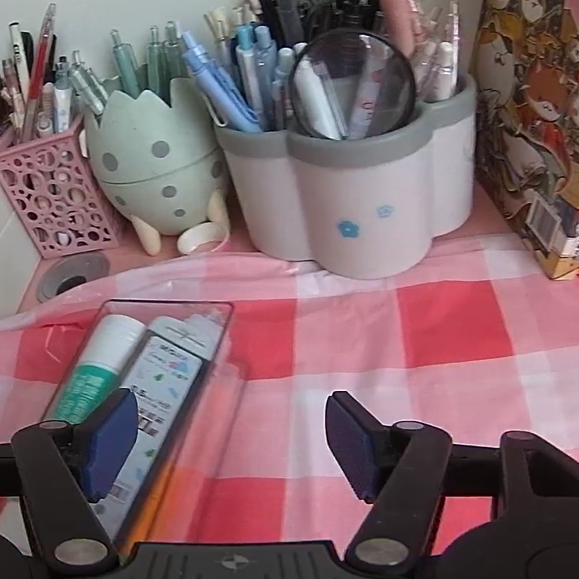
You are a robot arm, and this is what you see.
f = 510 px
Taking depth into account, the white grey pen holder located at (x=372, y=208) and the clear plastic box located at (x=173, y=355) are 121 mm apart.
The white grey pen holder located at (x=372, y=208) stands 85 mm high.
